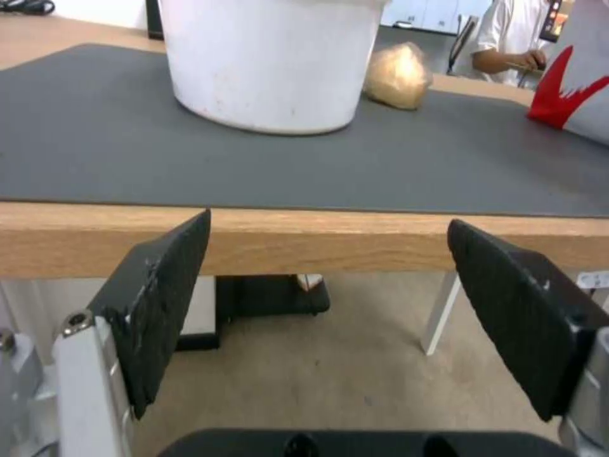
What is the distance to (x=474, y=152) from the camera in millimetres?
337

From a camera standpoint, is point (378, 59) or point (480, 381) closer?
point (378, 59)

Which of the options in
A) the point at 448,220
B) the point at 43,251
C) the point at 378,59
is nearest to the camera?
the point at 43,251

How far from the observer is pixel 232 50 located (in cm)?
24.2

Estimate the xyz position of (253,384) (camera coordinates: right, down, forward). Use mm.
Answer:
(-165, 383, 1015)

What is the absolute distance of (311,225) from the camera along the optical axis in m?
0.191

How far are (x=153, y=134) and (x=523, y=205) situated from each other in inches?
11.99

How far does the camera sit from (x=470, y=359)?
120.9 centimetres

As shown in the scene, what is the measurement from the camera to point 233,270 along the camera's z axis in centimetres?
18.9

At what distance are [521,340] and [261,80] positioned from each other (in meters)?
0.222

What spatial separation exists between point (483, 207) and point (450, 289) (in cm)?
93.9

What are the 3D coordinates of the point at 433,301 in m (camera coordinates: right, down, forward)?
(0.606, 0.249, 1.434)

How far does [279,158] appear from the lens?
9.69 inches

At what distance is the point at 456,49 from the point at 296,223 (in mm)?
2388

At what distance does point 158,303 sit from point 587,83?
576 mm

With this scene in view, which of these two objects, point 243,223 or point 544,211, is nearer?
point 243,223

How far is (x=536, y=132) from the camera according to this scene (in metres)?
0.448

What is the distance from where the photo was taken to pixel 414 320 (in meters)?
1.329

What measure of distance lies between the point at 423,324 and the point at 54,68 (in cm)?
133.0

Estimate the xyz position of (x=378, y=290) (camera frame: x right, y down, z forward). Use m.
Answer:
(0.348, 0.211, 1.436)

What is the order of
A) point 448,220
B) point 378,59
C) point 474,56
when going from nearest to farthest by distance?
point 448,220
point 378,59
point 474,56

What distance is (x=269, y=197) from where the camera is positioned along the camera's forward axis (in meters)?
0.202

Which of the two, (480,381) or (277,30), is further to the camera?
(480,381)
